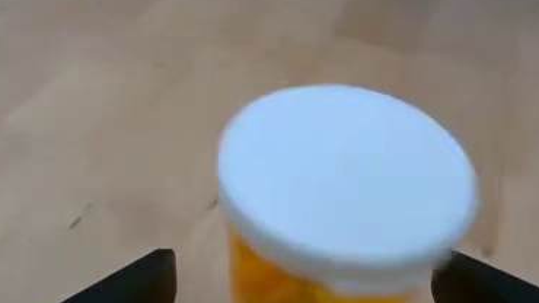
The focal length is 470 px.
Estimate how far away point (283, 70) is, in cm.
22.2
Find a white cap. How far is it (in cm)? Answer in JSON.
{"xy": [350, 184], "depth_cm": 7.8}
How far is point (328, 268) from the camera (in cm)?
7.0
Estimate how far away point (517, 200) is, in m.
0.172
